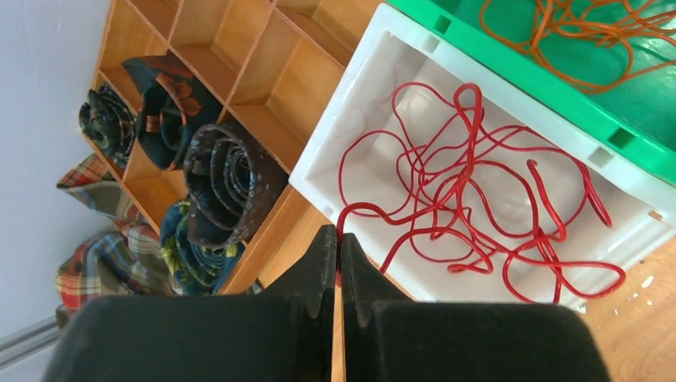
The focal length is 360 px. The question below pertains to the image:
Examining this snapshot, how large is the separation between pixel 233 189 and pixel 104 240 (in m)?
0.27

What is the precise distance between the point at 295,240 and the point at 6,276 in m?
0.39

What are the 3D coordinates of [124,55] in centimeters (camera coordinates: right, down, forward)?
(-22.2, -14.1, 37.7)

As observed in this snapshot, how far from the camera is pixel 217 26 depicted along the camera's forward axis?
0.33 metres

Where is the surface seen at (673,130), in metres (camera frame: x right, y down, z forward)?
(0.176, -0.032, 0.186)

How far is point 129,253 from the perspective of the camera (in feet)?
1.50

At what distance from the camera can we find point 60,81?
367 millimetres

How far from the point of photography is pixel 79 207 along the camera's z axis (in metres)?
0.47

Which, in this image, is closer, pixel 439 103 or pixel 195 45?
pixel 439 103

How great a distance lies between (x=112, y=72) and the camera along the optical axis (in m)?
0.37

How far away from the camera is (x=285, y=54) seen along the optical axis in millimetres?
293

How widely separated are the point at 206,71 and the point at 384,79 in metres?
0.17

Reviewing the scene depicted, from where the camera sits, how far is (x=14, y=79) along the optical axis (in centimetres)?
33.7

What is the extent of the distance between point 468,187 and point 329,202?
100 millimetres

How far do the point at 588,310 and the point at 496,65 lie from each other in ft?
0.58

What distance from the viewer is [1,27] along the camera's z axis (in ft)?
1.01

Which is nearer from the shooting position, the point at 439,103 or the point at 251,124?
the point at 439,103

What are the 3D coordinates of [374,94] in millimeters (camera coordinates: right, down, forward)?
(22, -59, 221)

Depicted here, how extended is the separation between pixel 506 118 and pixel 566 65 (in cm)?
4.2

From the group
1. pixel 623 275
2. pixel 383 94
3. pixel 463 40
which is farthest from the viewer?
pixel 383 94

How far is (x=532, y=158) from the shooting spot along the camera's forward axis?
0.744 feet

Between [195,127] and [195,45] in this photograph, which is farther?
[195,45]

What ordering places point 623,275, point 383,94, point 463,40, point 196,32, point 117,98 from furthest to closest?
point 117,98 > point 196,32 > point 383,94 > point 623,275 > point 463,40
